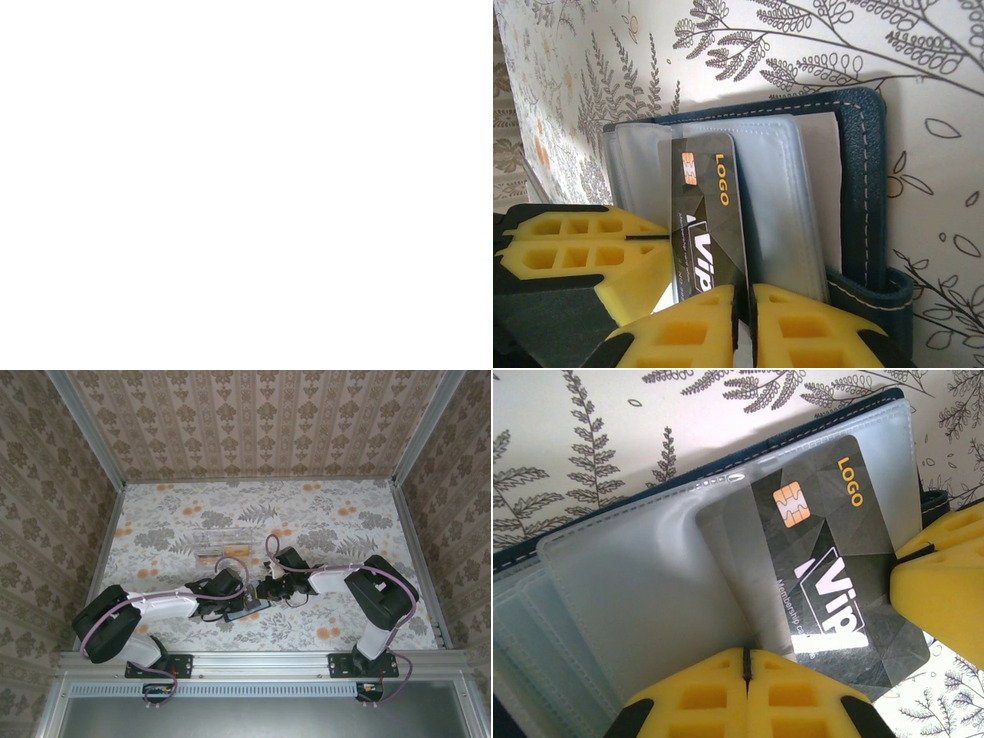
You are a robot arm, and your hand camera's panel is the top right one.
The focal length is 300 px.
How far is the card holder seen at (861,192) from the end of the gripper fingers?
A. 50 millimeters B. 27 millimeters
A
